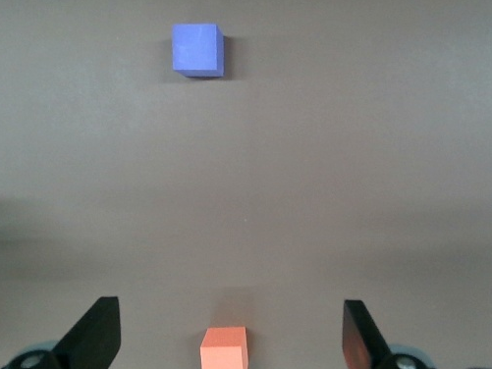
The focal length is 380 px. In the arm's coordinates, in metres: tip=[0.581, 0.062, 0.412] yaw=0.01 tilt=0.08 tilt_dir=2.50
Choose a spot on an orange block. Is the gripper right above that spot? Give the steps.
Orange block: at (223, 347)
Where the gripper would land: (268, 189)
Gap right in the picture ≈ -0.066 m
Gap up in the picture ≈ -0.225 m
Picture right, in the arm's axes = (cos(yaw), sin(yaw)) = (cos(0.01), sin(0.01)) = (1.000, 0.010)
Picture up, in the arm's axes = (-sin(yaw), cos(yaw)) = (-0.010, 1.000)
Move = gap right * picture right + gap up * picture up = -0.066 * (1.000, 0.010) + (-0.225) * (-0.010, 1.000) = (-0.064, -0.226) m
Goal = tip + move = (0.581, 0.062) + (-0.064, -0.226) = (0.517, -0.164) m
Distance to move = sqrt((-0.064)^2 + (-0.226)^2) = 0.235 m
Lined up (within 0.02 m)? 0.235 >= 0.02, so no
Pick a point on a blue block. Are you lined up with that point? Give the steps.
Blue block: at (196, 41)
Where the gripper would land: (268, 189)
Gap right in the picture ≈ -0.091 m
Gap up in the picture ≈ 0.207 m
Picture right, in the arm's axes = (cos(yaw), sin(yaw)) = (cos(0.01), sin(0.01)) = (1.000, 0.010)
Picture up, in the arm's axes = (-sin(yaw), cos(yaw)) = (-0.010, 1.000)
Move = gap right * picture right + gap up * picture up = -0.091 * (1.000, 0.010) + 0.207 * (-0.010, 1.000) = (-0.093, 0.206) m
Goal = tip + move = (0.581, 0.062) + (-0.093, 0.206) = (0.488, 0.268) m
Distance to move = sqrt((-0.093)^2 + 0.206^2) = 0.226 m
Lined up (within 0.02 m)? 0.226 >= 0.02, so no
